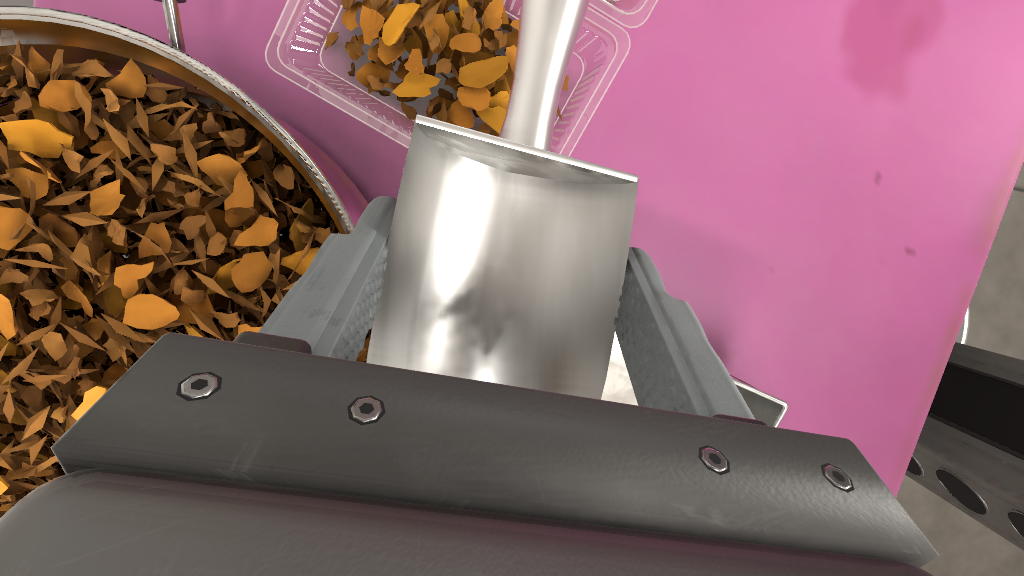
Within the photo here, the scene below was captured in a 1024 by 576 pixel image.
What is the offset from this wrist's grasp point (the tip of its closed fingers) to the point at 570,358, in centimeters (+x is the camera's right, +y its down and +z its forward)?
(2.1, 3.9, 0.3)

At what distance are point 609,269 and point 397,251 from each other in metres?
0.069

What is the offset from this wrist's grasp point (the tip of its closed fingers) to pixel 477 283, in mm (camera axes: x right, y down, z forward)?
(-12, 12, 7)

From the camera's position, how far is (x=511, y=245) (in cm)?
16.0

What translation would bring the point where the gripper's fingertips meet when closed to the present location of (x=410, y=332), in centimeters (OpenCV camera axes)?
(-3.3, 2.9, -0.8)

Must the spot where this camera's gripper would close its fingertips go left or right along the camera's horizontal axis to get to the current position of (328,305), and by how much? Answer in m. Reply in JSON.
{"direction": "left", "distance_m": 0.038}

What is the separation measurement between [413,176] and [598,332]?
78 millimetres

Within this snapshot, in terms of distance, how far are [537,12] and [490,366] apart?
116 millimetres

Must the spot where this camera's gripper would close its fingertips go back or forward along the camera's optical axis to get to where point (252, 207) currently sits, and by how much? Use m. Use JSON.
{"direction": "forward", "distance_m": 0.084}

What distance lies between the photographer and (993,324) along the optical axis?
1090mm

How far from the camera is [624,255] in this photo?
142mm

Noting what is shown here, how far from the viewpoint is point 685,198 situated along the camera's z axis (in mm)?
327

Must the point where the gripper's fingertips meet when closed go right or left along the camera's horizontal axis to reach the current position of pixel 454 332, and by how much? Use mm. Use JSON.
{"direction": "left", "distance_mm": 20}

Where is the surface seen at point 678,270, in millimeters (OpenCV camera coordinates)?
(128, -13, 335)

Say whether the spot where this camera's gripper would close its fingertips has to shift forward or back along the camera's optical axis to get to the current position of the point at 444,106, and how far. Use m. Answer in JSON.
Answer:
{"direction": "forward", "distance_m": 0.146}

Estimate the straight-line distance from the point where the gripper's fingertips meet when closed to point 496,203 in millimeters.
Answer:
19

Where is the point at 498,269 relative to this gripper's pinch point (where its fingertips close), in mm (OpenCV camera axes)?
(-5, 7, 8)

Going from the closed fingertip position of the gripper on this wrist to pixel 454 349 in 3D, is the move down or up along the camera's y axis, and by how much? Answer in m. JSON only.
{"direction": "down", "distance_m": 0.036}

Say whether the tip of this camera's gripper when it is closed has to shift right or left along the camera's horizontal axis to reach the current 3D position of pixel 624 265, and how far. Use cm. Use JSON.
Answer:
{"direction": "right", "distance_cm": 3.7}

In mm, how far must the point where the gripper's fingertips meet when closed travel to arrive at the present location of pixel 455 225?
21
